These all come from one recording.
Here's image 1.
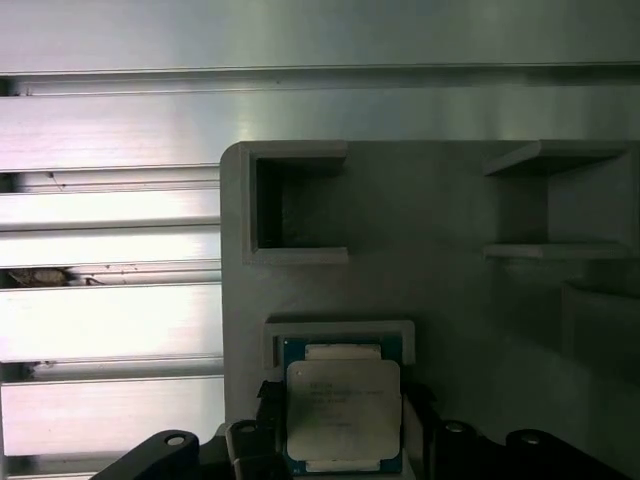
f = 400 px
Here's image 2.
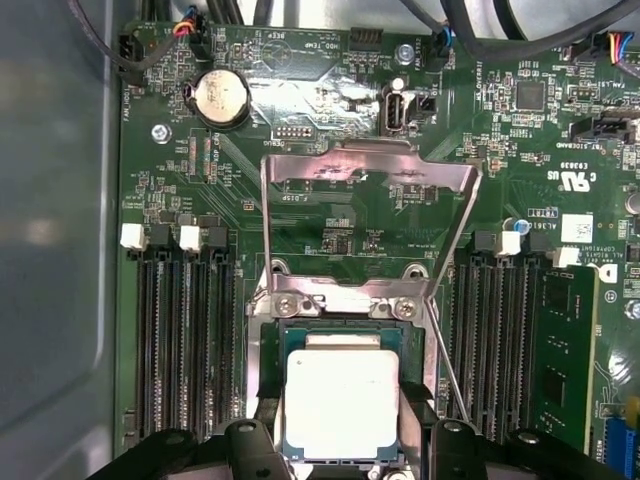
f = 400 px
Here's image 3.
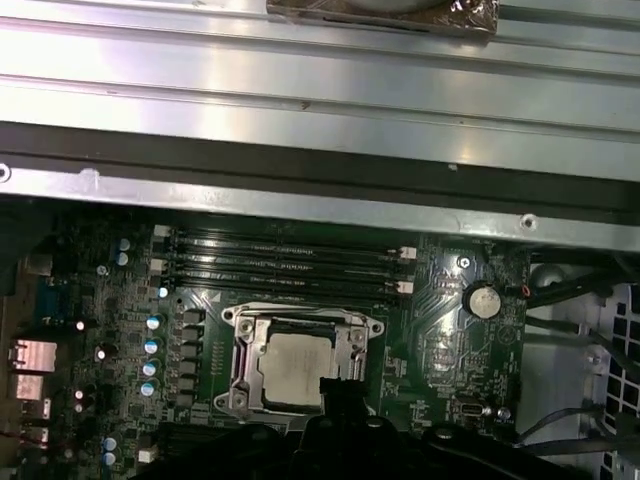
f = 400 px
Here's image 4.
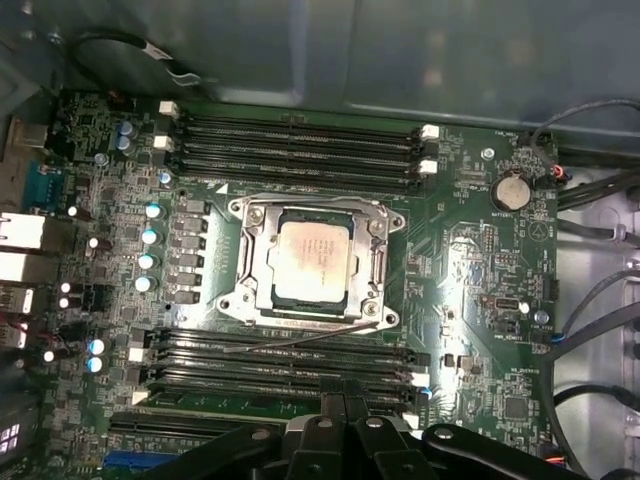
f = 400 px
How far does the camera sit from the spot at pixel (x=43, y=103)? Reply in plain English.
Along the camera's viewing axis, the spot at pixel (x=43, y=103) is 22.8cm out.
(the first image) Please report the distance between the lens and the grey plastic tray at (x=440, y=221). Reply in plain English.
The grey plastic tray at (x=440, y=221) has a depth from the camera of 16.0cm.
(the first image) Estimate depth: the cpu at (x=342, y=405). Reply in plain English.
The cpu at (x=342, y=405) is at a depth of 14.3cm.
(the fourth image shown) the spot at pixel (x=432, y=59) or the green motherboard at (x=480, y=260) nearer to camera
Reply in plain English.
Of the spot at pixel (x=432, y=59) and the green motherboard at (x=480, y=260), the shallower in depth is the spot at pixel (x=432, y=59).
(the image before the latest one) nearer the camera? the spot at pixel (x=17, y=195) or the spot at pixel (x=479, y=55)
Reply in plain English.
Comparing how far the spot at pixel (x=17, y=195) and the spot at pixel (x=479, y=55) are from the camera, the nearer is the spot at pixel (x=17, y=195).
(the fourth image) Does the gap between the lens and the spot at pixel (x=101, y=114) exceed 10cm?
Yep
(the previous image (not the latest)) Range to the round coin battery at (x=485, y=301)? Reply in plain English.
The round coin battery at (x=485, y=301) has a depth from the camera of 25.1cm.
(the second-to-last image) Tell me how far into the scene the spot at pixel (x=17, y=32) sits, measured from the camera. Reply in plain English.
Along the camera's viewing axis, the spot at pixel (x=17, y=32) is 27.6cm out.
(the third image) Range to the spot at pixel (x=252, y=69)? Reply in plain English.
The spot at pixel (x=252, y=69) has a depth from the camera of 28.1cm.
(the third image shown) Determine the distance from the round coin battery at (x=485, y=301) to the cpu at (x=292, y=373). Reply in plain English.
The distance from the round coin battery at (x=485, y=301) to the cpu at (x=292, y=373) is 13.1cm.
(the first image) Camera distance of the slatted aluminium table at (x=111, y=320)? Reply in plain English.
Along the camera's viewing axis, the slatted aluminium table at (x=111, y=320) is 16.4cm out.
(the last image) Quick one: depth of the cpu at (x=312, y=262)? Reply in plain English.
In camera coordinates, the cpu at (x=312, y=262) has a depth of 22.3cm.
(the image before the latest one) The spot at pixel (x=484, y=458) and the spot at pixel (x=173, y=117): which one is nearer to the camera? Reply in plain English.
Comparing the spot at pixel (x=484, y=458) with the spot at pixel (x=173, y=117), the nearer to the camera is the spot at pixel (x=484, y=458).
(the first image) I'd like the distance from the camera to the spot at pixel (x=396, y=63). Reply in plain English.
The spot at pixel (x=396, y=63) sits 16.4cm from the camera.
